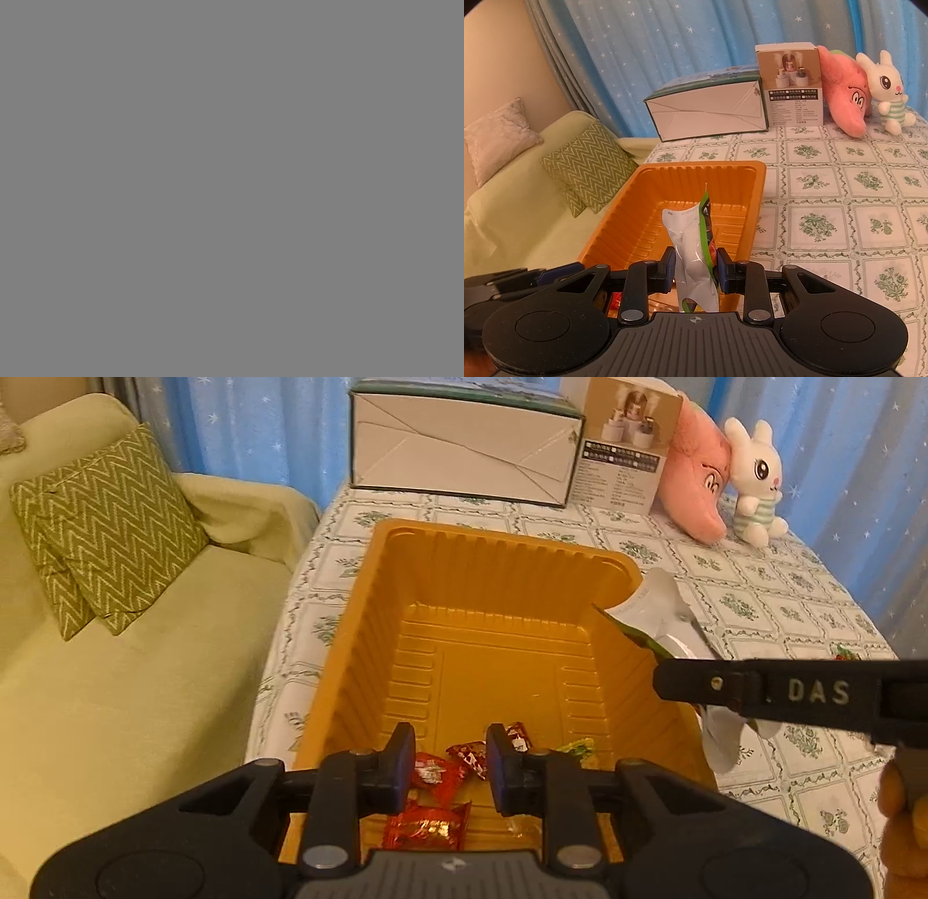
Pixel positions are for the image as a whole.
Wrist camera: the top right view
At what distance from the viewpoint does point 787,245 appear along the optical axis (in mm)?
255

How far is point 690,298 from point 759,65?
0.436 meters

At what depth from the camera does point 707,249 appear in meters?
0.130

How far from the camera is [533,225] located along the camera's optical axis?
0.924 m

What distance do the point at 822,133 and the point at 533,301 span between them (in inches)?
19.70

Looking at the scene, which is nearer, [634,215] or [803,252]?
[803,252]

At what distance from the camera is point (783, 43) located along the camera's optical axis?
35.8 centimetres

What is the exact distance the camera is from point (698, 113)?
46.6 centimetres

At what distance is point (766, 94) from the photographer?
0.408m

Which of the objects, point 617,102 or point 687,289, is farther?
point 617,102

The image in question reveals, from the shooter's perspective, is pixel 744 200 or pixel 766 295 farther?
pixel 744 200

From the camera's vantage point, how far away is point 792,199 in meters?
0.301

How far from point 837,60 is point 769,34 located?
1.048ft

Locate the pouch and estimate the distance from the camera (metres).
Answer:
[693, 249], 0.131 metres

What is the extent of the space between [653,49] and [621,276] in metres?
0.963

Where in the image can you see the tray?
(667, 171)

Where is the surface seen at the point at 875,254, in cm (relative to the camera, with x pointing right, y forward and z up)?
(22.6, 19.6, -6.7)

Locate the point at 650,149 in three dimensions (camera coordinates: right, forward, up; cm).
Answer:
(-21.8, 103.6, 25.2)

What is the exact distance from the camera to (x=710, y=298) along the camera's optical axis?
0.406 ft
